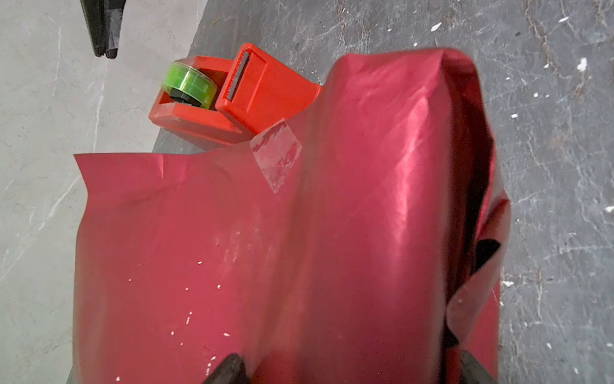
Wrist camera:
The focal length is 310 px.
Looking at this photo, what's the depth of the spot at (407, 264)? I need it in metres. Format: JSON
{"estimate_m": 0.066}
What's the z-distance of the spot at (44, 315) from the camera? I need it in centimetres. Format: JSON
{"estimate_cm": 44.3}
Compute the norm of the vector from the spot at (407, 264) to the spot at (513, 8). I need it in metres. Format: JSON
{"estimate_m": 0.163}
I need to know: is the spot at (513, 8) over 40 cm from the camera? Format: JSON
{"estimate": false}
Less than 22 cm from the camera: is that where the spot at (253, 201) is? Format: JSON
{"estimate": true}
